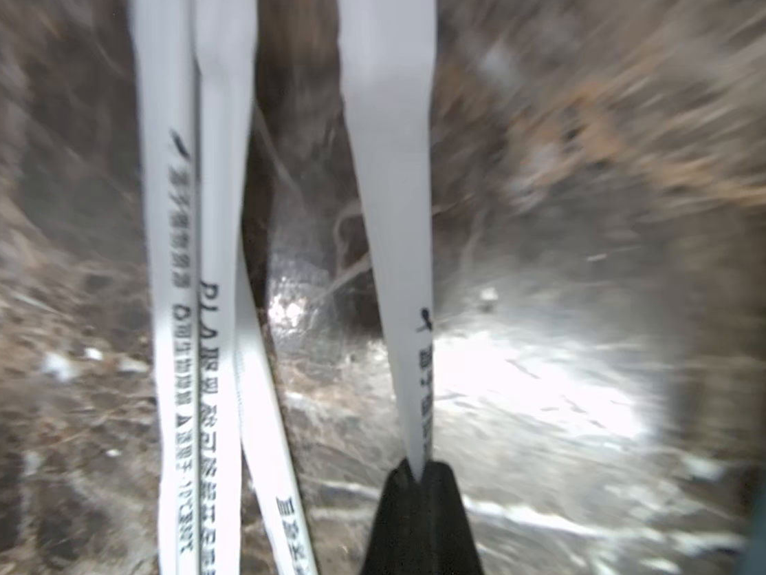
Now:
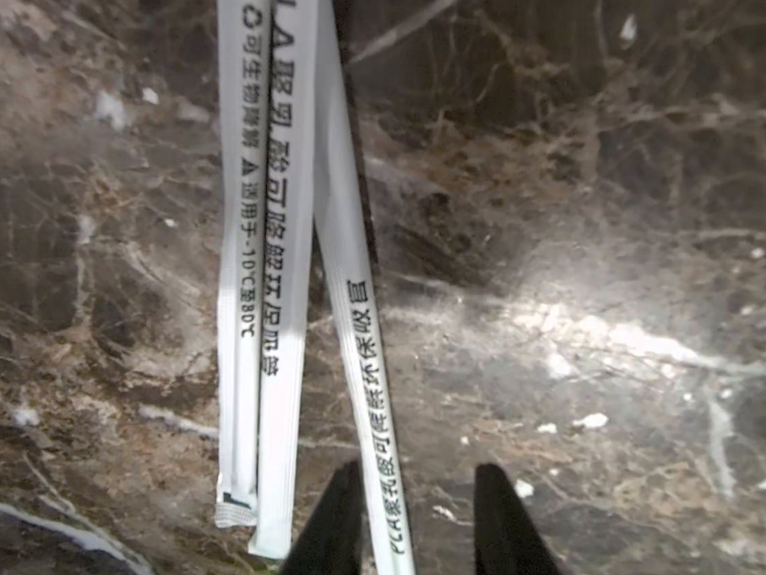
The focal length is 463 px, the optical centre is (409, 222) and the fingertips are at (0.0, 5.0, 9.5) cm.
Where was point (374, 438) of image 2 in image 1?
out of view
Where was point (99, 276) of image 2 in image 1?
[44, 501]
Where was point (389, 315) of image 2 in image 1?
[316, 515]
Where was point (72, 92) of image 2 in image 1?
[21, 353]
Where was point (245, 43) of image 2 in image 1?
[176, 330]
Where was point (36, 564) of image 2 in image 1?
out of view
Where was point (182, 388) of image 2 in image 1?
out of view
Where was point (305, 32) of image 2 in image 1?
[226, 326]
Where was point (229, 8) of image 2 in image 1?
[161, 306]
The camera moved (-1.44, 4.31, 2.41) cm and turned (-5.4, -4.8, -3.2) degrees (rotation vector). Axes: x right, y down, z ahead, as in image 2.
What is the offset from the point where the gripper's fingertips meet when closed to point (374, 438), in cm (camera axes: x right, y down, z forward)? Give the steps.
In image 1: out of view, so can't triangulate
Depth by eye ≈ 12.7 cm
Right of the camera ≈ -1.0 cm
Down from the camera ≈ 5.5 cm
From the fingertips = (right, down, depth) − fingertips = (-1.0, 5.5, 12.7) − (0.0, 5.0, 9.5) = (-1.0, 0.5, 3.2) cm
Between the fingers? no
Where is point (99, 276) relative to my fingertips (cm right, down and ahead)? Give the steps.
In image 1: (44, 501)
Lens distortion: small, but non-square pixels can throw off triangulation
Depth by eye ≈ 12.5 cm
Right of the camera = (x − centre x) × depth ÷ focal length = (99 − 409) × 12.5 ÷ 463 = -8.4 cm
Down from the camera = (y − centre y) × depth ÷ focal length = (276 − 222) × 12.5 ÷ 463 = 1.5 cm
From the fingertips = (right, down, depth) − fingertips = (-8.4, 1.5, 12.5) − (0.0, 5.0, 9.5) = (-8.4, -3.5, 3.0) cm
Between the fingers? no
